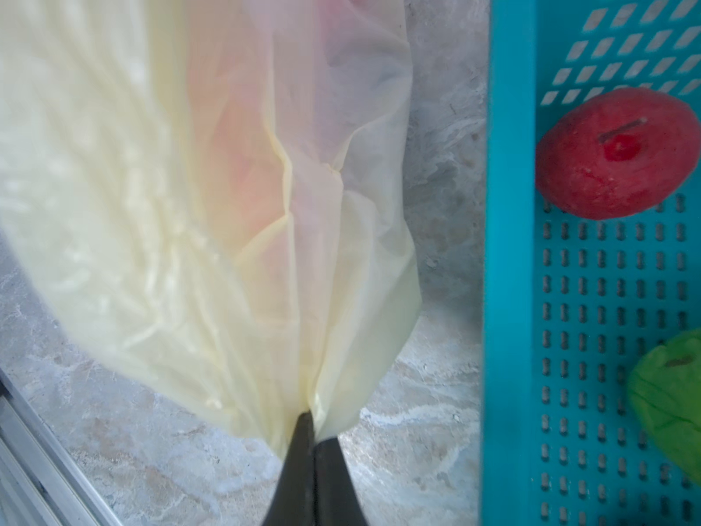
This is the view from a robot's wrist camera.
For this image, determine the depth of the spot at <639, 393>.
16.3 centimeters, roughly.
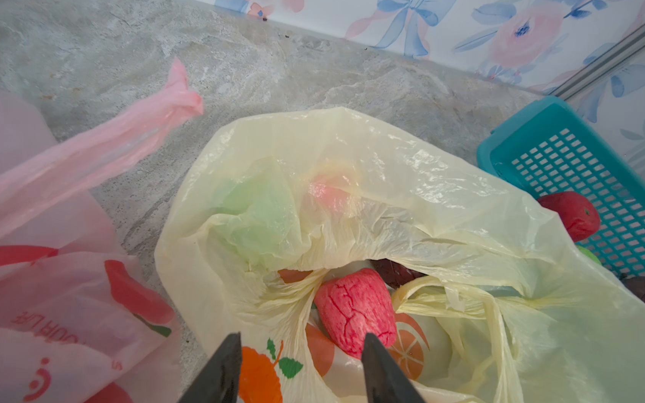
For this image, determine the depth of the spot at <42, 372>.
9.4 centimeters, roughly.
